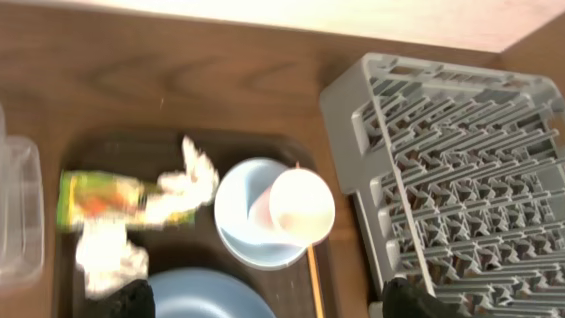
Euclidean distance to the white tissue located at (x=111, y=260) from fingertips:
25.8 centimeters.
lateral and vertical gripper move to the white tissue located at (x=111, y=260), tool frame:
Left: 14.6 centimeters, down: 13.0 centimeters.
